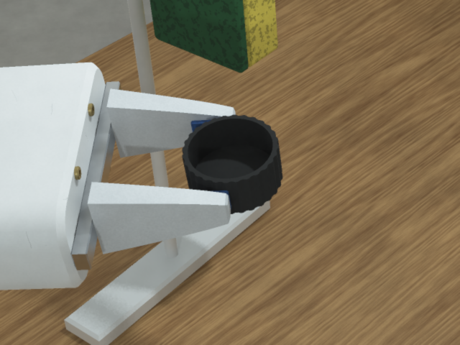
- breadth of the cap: 3.6 cm
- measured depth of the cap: 44.2 cm
